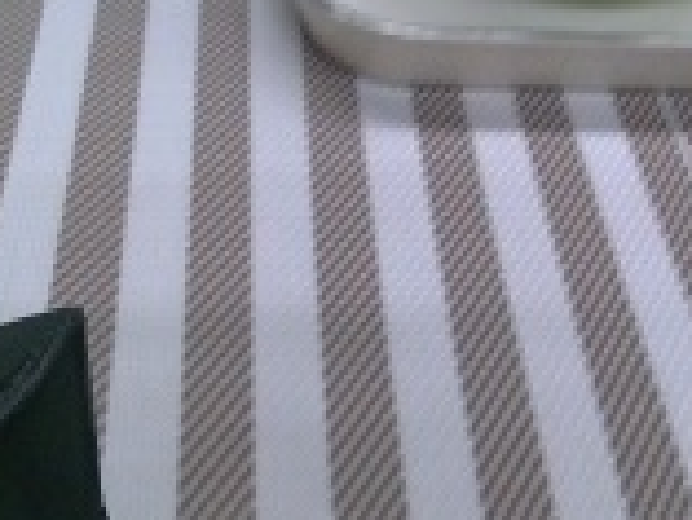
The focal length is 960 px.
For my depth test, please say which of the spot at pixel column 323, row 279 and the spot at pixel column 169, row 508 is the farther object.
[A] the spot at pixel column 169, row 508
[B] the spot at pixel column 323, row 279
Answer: [B] the spot at pixel column 323, row 279
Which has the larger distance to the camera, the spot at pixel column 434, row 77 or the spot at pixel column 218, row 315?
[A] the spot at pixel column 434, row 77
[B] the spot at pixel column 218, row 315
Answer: [A] the spot at pixel column 434, row 77
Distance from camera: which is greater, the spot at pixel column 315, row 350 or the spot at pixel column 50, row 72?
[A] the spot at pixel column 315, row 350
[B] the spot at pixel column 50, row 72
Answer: [B] the spot at pixel column 50, row 72
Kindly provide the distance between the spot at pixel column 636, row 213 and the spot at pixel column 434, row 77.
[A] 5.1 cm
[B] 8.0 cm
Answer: [A] 5.1 cm
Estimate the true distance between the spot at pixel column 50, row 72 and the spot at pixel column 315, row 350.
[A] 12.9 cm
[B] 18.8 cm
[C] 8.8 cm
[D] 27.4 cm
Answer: [C] 8.8 cm
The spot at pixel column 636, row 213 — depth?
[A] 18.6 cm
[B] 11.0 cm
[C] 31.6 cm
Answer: [A] 18.6 cm
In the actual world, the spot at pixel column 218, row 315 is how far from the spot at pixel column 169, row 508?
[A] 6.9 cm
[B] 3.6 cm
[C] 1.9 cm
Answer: [B] 3.6 cm
